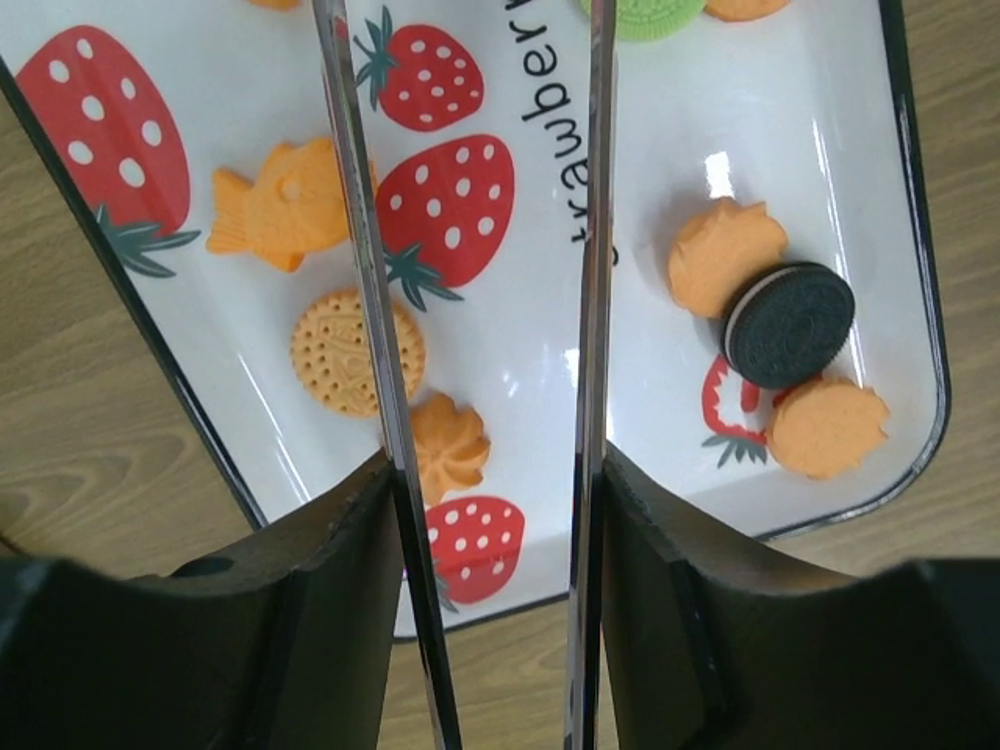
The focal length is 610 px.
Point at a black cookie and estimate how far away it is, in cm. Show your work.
Position in the image: (786, 327)
Endpoints: (740, 372), (837, 275)
Size in the image = sqrt((837 - 740)^2 + (372 - 275)^2) = 137 px
Physical size: about 4.4 cm
Distance = focal length * physical size / size in the image = 610 * 4.4 / 137 = 19.6 cm
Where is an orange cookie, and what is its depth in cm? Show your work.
Position in the image: (824, 428)
Endpoints: (787, 467), (866, 388)
Size in the image = sqrt((866 - 787)^2 + (467 - 388)^2) = 112 px
Physical size: about 4.0 cm
Distance = focal length * physical size / size in the image = 610 * 4.0 / 112 = 21.8 cm
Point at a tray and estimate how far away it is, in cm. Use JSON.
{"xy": [783, 110], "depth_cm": 20.0}
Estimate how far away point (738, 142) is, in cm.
20.4
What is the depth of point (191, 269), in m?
0.221
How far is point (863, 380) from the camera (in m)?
0.226
